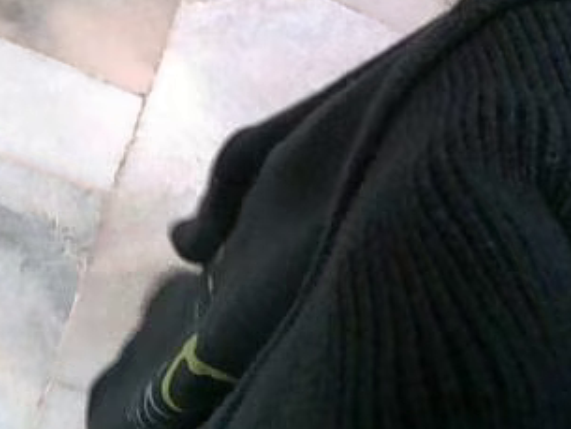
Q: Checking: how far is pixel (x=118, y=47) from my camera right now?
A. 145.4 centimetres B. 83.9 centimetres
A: B. 83.9 centimetres
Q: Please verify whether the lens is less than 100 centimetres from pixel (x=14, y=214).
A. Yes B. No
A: A. Yes
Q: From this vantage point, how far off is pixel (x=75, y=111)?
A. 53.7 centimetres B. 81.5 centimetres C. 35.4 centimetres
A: B. 81.5 centimetres
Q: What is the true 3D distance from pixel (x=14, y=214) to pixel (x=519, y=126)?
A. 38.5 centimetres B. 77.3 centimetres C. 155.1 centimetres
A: B. 77.3 centimetres
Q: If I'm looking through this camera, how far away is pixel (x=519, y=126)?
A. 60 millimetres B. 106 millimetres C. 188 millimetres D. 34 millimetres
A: A. 60 millimetres
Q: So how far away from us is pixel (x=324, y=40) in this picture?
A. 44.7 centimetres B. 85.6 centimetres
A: B. 85.6 centimetres
